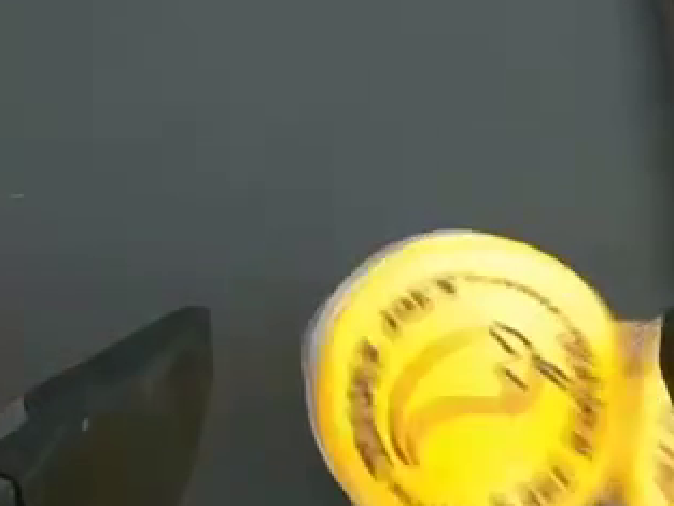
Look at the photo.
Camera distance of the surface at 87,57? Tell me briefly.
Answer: 215 mm, roughly.
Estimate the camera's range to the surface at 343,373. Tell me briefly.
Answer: Close to 106 mm.
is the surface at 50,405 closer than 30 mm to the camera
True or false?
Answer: false
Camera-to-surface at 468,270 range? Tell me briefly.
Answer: Somewhere near 107 mm.
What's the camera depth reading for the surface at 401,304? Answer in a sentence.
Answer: It's roughly 107 mm from the lens.
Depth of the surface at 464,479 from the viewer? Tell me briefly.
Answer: Close to 103 mm.
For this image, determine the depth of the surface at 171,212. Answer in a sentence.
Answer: I'd estimate 213 mm.
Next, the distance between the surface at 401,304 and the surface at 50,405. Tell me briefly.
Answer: 52 mm or so.
